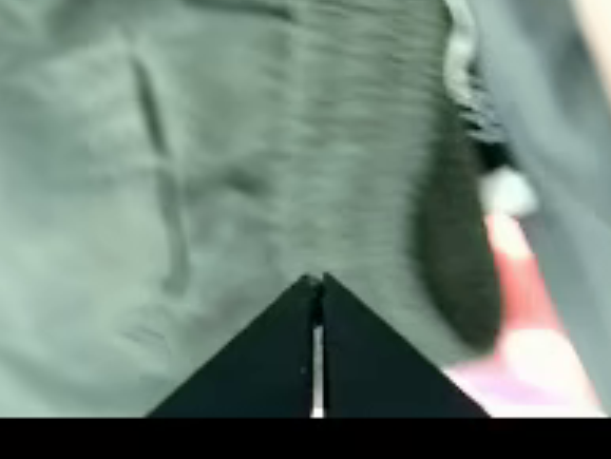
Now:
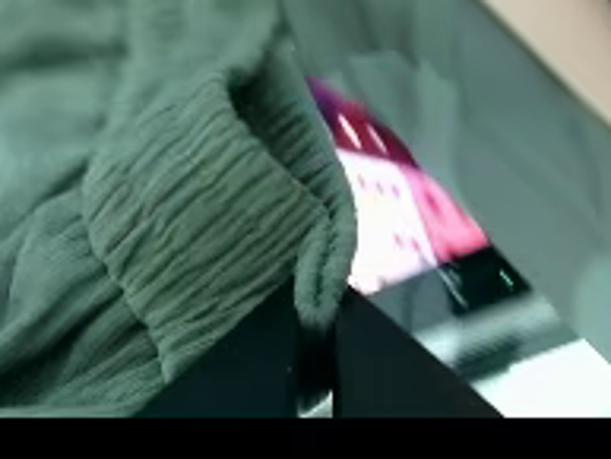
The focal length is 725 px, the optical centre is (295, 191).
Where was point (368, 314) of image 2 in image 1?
on the gripper
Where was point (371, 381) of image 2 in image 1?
on the gripper
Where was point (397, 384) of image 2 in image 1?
on the gripper
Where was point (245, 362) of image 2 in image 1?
on the gripper
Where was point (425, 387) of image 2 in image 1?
on the gripper
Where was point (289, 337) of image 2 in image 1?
on the gripper
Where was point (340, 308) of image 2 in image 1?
on the gripper
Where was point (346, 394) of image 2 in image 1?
on the gripper
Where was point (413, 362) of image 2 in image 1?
on the gripper
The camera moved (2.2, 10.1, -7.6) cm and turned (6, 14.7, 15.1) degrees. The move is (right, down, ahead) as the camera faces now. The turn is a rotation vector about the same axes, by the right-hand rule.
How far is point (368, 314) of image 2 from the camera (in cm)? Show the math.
Match in image 1: it moves with the camera, so can't triangulate
Depth: about 13.4 cm
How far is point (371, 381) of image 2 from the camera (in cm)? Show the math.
Match in image 1: it moves with the camera, so can't triangulate
Depth: about 10.8 cm
